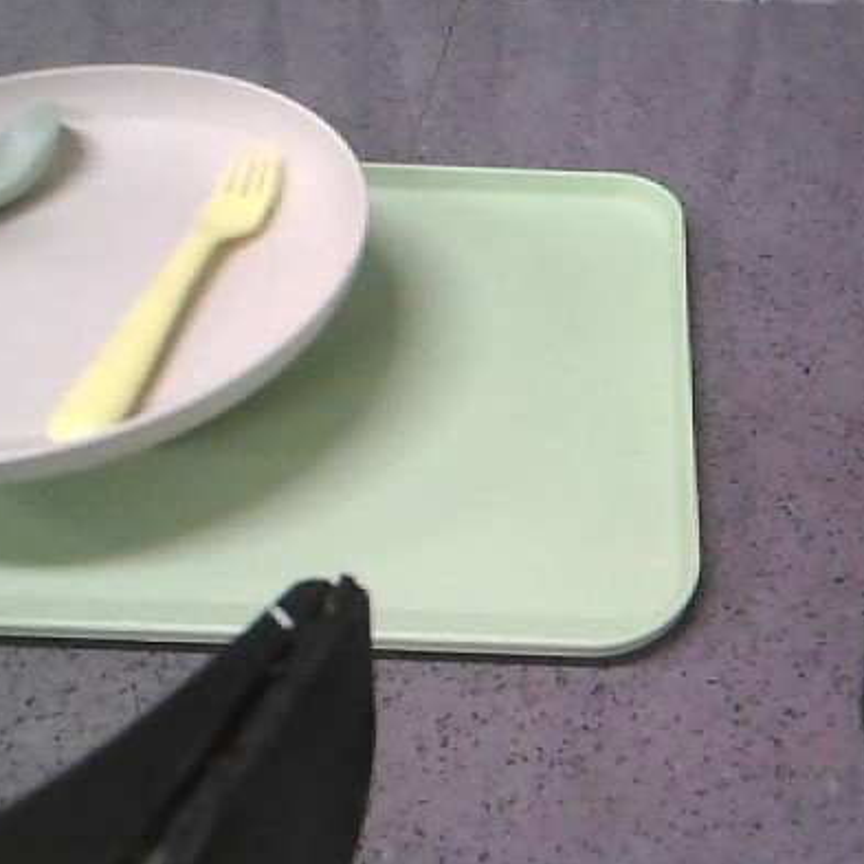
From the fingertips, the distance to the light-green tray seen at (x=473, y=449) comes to 28.0 cm.
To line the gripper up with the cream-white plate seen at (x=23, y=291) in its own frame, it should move 24.2 cm left and 6.4 cm down.
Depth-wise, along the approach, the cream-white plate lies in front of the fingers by 33.4 cm.
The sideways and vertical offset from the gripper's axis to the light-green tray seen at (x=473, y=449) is 4.7 cm left and 10.0 cm down.
